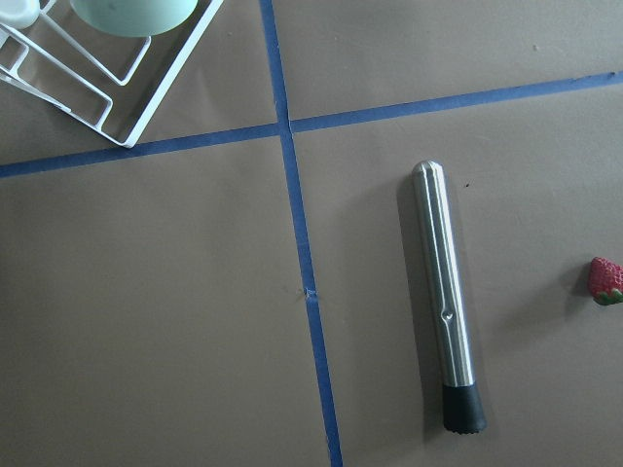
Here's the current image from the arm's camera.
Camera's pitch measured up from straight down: 1°
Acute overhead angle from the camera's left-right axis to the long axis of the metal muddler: 83°
